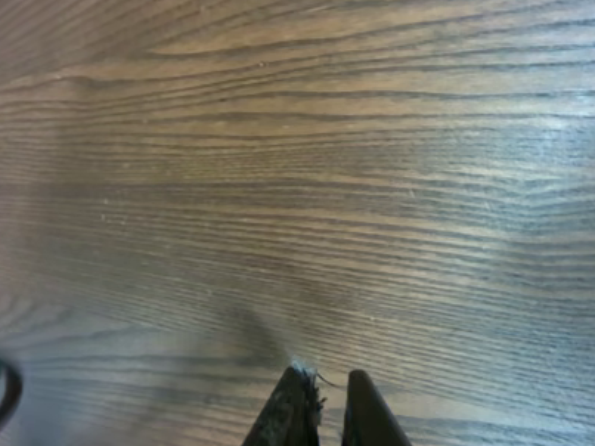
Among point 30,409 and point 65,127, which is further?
point 30,409

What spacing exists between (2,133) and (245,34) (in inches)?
9.84

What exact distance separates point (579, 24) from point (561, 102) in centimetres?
2.5

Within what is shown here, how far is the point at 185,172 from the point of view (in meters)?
0.266

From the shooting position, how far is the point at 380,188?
0.650 ft

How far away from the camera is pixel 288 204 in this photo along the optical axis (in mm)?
228

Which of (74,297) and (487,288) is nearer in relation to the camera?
(487,288)

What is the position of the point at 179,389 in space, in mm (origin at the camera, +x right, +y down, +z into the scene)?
(-72, 102, 302)

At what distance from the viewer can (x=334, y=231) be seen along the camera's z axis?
0.215 m

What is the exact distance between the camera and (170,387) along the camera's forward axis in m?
0.307

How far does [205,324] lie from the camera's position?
0.277 meters

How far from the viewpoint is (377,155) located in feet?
0.645

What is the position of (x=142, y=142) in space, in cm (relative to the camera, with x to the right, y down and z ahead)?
(-8.8, -4.6, 28.3)

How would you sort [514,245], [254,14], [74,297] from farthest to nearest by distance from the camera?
[74,297], [254,14], [514,245]

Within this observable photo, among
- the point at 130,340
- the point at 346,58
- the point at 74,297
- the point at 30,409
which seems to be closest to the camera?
the point at 346,58

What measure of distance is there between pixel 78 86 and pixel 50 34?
1.69 inches

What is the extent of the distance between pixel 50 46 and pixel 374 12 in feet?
0.769

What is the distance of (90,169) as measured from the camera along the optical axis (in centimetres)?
31.8

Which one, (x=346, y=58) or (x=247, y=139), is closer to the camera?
(x=346, y=58)

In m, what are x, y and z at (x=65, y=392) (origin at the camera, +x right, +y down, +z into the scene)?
(-0.179, 0.131, 0.387)

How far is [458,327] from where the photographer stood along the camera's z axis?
0.616 feet

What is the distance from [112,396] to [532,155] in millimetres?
317

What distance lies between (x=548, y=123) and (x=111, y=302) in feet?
0.933
